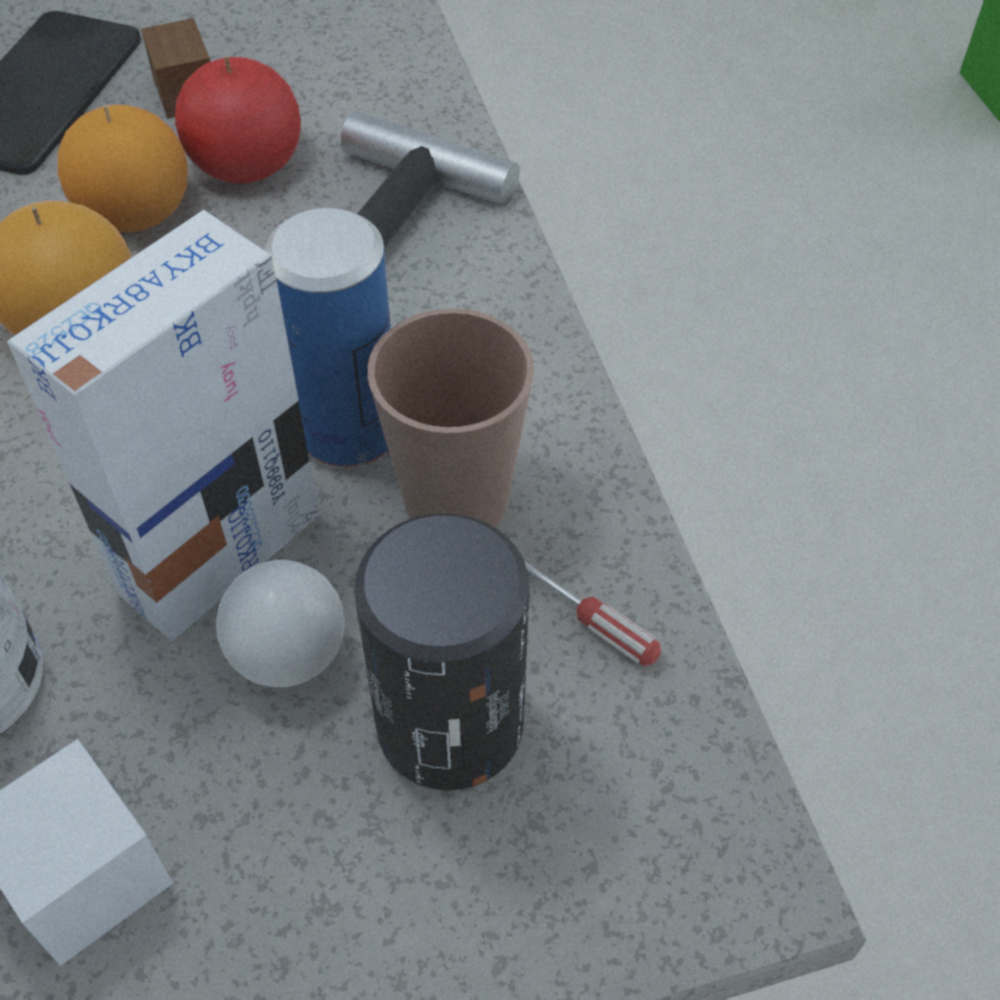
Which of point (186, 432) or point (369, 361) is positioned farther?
point (369, 361)

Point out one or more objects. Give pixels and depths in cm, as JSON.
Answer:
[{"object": "screwdriver", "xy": [609, 625], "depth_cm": 60.2}, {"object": "block", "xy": [173, 58], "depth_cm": 81.6}]

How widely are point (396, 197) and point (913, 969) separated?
3.043ft

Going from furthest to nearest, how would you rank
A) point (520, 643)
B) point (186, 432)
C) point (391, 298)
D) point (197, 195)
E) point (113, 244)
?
point (197, 195)
point (391, 298)
point (113, 244)
point (186, 432)
point (520, 643)

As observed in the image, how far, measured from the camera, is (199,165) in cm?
77.7

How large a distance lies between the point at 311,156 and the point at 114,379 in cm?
38.0

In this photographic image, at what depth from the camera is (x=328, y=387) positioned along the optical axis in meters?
0.617

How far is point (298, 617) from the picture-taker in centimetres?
55.9

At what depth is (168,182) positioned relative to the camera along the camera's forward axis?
2.437 feet

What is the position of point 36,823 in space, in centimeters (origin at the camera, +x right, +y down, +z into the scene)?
(-17.9, 12.5, 50.3)

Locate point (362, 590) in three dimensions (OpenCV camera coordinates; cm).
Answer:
(-5.1, 3.4, 48.6)

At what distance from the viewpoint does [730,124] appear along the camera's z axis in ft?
6.628

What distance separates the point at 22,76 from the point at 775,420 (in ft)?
3.501

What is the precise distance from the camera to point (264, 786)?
569mm

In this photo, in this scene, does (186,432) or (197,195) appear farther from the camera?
(197,195)

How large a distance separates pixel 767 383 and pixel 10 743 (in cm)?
128.7

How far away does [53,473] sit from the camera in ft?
2.197

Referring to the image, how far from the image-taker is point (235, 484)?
0.580 m
